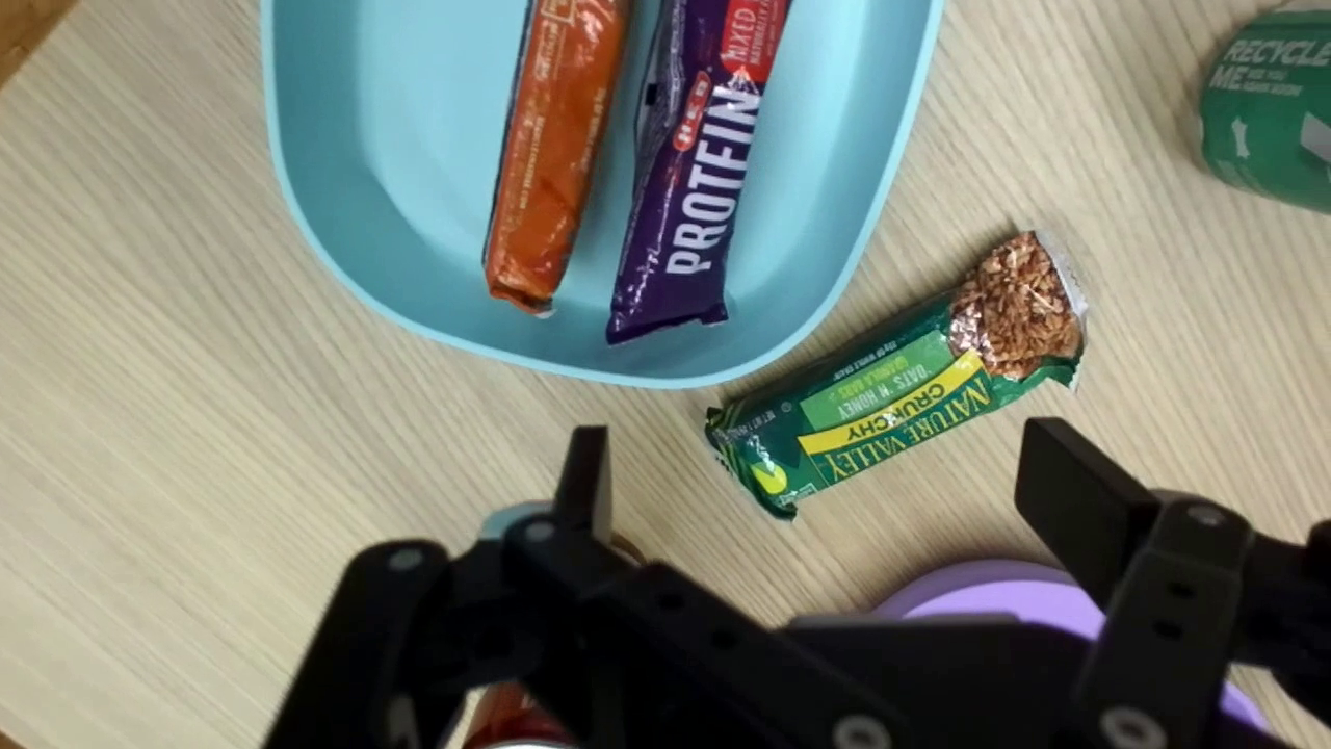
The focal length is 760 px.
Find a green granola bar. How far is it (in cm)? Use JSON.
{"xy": [898, 394], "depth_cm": 25.9}
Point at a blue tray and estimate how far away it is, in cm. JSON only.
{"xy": [417, 136], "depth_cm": 25.5}
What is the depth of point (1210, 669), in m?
0.076
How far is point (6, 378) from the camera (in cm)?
30.5
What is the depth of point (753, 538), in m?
0.315
